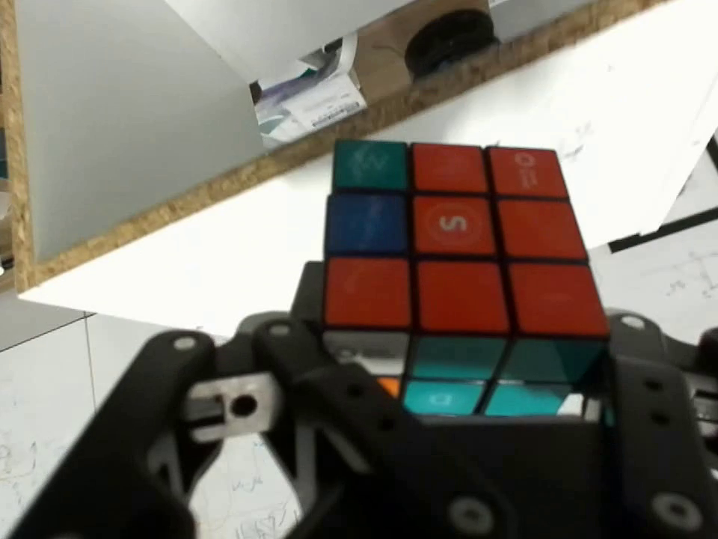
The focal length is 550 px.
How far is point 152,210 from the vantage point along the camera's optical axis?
0.226 meters

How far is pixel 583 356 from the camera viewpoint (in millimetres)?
125

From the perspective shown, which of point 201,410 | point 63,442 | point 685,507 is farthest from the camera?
point 63,442

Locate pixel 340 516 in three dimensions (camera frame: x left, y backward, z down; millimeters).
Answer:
(3, -75, 34)

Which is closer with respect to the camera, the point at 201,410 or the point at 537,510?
the point at 537,510

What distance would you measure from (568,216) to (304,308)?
0.234 feet

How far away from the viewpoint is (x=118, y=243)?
0.227 metres

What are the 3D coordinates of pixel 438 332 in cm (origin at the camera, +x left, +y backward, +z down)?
(-1.7, -12.0, 1.4)

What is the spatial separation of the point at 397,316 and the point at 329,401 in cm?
3.7

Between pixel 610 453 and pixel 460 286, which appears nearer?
pixel 610 453

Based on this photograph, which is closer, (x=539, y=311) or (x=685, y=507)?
(x=685, y=507)

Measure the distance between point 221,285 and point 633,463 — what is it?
251mm

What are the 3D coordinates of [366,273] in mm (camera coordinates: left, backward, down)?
(-2, -129, 1)

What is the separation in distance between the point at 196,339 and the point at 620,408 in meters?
0.079

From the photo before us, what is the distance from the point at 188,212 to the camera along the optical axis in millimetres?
220

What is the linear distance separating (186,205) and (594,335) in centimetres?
16.2

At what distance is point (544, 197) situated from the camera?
0.147 metres

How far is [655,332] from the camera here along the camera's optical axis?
12.2cm

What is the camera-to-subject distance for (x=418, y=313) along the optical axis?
12.2 centimetres

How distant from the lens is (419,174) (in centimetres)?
15.1

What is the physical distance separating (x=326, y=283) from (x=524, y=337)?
0.045 meters

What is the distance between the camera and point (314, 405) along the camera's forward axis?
0.091 metres

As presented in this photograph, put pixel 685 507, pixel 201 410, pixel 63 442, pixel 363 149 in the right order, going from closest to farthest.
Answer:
pixel 685 507
pixel 201 410
pixel 363 149
pixel 63 442
